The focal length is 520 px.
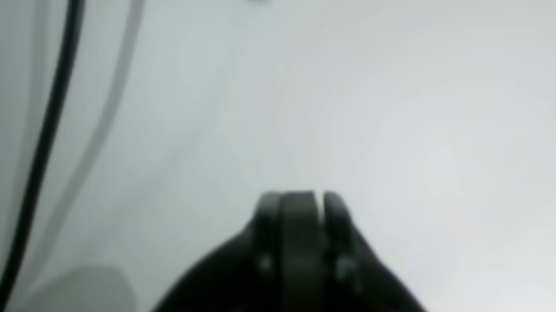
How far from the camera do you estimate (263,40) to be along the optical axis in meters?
0.245

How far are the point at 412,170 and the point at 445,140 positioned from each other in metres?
0.021

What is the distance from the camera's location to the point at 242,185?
23.0cm

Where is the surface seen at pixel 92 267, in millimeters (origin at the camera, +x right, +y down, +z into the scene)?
(-79, 48, 218)

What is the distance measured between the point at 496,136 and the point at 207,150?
135 mm

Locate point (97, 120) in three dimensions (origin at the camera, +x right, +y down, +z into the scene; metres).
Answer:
(-0.078, -0.014, 0.232)

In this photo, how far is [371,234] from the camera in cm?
23.0

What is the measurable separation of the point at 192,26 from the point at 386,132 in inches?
3.93

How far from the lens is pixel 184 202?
0.744 ft

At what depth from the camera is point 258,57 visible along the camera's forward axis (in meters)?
0.243

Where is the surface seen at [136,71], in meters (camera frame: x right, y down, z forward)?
(-0.062, -0.036, 0.238)

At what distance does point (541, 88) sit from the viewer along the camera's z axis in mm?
250

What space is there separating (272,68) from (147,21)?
0.059 meters

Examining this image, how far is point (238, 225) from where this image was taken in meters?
0.226

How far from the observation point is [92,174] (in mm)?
227

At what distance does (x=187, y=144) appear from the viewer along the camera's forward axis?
0.232 m

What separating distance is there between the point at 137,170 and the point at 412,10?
0.483 feet
